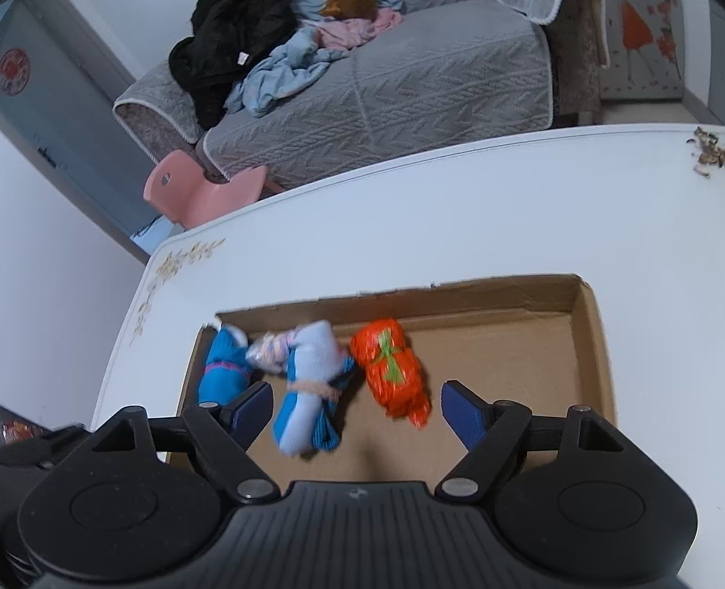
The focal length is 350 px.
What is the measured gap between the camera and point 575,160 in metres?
0.29

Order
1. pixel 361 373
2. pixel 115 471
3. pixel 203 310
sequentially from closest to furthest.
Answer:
pixel 115 471 < pixel 361 373 < pixel 203 310

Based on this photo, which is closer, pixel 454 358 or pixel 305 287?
pixel 454 358

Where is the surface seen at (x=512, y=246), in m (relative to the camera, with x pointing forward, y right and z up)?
(0.275, 0.127, 0.042)

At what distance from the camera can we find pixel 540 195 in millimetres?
291

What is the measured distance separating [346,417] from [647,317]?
0.792 ft

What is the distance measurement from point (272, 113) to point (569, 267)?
32.53 inches

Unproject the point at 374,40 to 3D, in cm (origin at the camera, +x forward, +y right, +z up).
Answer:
(73.9, 3.1, 67.0)

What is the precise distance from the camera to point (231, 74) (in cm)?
81.1

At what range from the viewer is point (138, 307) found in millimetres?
494

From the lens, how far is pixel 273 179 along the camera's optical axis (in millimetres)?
967

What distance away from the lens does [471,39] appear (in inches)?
23.40

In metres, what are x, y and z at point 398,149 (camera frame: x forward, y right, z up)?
(0.854, 0.094, 0.379)

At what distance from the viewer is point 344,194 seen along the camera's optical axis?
409 millimetres

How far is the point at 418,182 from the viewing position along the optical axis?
36.7 centimetres

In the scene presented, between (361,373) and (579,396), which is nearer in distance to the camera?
(579,396)

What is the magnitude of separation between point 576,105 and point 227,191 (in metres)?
0.95

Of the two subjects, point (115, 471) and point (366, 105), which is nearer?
point (115, 471)

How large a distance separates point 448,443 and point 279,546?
191 millimetres

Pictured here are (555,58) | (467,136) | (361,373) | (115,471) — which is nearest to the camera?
(115,471)

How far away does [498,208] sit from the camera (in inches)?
11.92

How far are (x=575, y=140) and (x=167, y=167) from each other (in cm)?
89.1

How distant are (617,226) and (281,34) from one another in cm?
92.6
